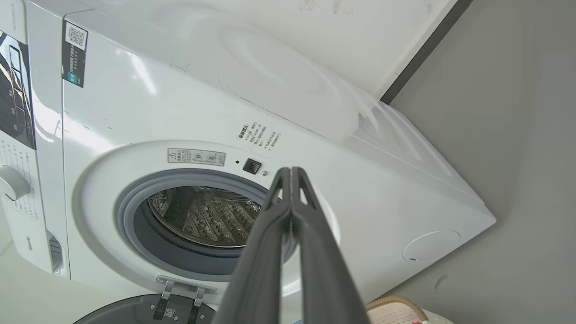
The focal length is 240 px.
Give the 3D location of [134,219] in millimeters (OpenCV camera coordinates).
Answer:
(-285, 106, 436)

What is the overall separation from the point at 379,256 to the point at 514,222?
25.7 centimetres

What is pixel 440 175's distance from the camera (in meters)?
0.462

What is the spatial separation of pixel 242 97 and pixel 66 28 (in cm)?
18.8

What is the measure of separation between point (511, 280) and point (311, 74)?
571mm

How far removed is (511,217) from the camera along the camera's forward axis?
43.5cm

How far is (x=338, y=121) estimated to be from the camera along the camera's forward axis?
390 millimetres

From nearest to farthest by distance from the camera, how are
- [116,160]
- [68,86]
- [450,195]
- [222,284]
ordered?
[68,86] < [116,160] < [450,195] < [222,284]

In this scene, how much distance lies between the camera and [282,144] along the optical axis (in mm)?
312

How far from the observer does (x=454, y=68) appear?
69.2cm

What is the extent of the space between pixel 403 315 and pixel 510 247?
238 millimetres

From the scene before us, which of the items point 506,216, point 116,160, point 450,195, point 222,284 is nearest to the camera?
point 116,160

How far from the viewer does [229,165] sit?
0.357 m

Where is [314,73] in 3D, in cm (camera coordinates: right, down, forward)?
(6.8, -22.8, 60.6)

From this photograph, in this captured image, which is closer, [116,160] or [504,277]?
[116,160]

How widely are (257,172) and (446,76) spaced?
0.696 meters

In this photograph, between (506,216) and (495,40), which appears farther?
(495,40)

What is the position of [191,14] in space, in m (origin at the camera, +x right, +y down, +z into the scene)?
(-0.184, -0.283, 0.444)

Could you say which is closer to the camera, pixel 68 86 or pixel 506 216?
pixel 68 86

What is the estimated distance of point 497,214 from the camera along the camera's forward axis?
460 mm

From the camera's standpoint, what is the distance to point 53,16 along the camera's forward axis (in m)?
0.220

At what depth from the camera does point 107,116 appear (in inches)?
11.16

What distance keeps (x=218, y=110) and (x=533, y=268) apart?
56.2cm
